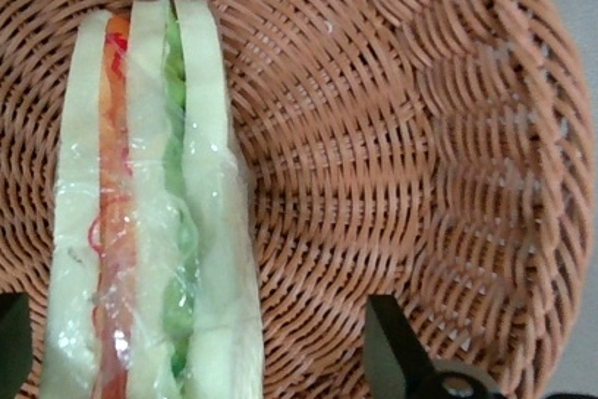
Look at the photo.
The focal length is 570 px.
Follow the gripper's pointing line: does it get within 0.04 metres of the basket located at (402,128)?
nope
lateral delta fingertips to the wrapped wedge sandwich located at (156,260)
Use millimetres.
left by 12 millimetres
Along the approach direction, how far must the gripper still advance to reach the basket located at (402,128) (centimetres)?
5.7 centimetres
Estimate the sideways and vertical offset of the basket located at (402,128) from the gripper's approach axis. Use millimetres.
right by 72 millimetres, up by 41 millimetres
